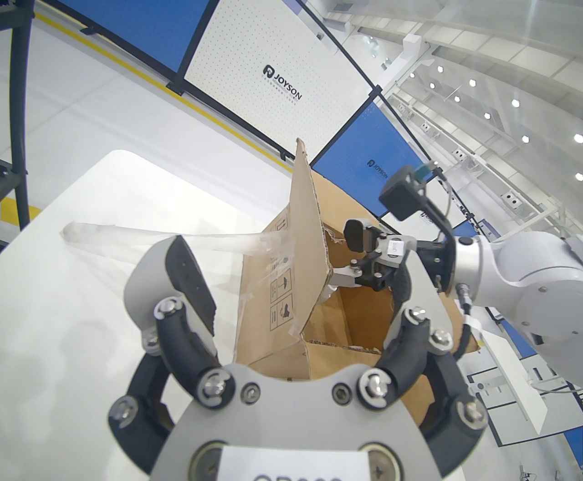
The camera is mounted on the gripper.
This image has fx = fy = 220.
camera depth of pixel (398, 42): 5.31m
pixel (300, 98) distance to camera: 2.05m
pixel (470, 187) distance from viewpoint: 5.29m
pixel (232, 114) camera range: 2.10m
